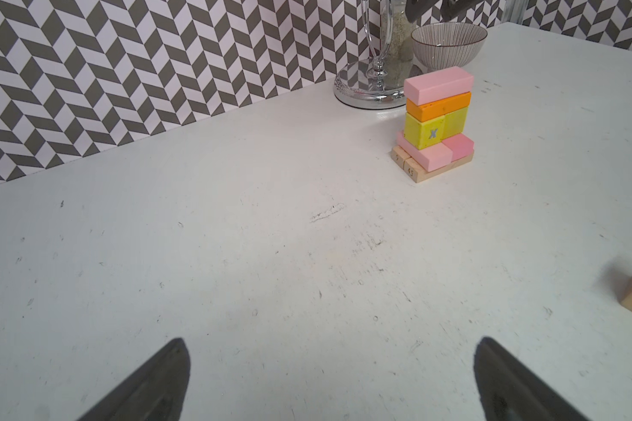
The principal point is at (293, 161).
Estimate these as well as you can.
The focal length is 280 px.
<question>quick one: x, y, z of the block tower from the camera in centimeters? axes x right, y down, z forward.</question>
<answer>(11.3, -4.1, 30.9)</answer>
